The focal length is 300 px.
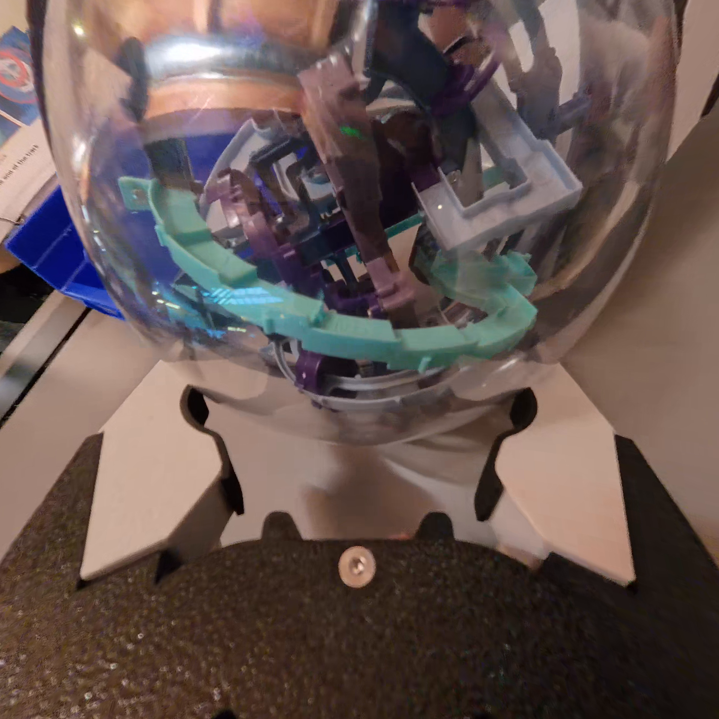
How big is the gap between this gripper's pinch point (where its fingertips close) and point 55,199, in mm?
365

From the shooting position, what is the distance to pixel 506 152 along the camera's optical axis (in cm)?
6.2

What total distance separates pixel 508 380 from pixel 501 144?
56mm

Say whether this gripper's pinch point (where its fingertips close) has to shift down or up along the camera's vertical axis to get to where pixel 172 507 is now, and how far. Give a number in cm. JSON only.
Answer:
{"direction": "down", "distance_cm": 4.5}

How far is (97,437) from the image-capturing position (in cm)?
7.8

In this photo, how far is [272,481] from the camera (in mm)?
176

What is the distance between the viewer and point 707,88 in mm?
99

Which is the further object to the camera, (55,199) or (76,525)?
(55,199)

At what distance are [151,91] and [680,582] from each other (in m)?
0.122

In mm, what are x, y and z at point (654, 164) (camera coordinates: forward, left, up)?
(75, -74, 49)

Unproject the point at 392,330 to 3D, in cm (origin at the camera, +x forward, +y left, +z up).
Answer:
(7.4, -0.8, 0.7)

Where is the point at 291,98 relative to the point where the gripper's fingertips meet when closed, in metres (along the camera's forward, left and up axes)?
(-0.102, 0.011, 0.029)

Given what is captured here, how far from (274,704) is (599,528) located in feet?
0.204

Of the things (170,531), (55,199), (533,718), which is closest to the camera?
(533,718)

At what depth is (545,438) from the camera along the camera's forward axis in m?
0.079

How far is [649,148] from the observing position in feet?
0.209

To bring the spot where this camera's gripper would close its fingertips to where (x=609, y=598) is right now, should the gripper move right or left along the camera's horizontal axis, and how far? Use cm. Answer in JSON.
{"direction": "right", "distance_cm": 4.1}

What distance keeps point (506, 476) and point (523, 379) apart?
30 millimetres

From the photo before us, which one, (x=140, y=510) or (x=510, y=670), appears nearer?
(x=510, y=670)

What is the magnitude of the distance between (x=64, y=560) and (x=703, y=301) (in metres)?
0.224

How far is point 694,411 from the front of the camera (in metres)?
0.116

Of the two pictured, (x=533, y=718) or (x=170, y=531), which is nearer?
(x=533, y=718)

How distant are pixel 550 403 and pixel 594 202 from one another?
54 mm

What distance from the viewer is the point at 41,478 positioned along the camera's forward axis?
10.70 inches

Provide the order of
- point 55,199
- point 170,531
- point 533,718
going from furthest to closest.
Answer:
1. point 55,199
2. point 170,531
3. point 533,718

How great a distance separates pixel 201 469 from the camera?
70 mm

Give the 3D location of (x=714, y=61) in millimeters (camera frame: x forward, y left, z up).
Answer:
(96, -113, 95)
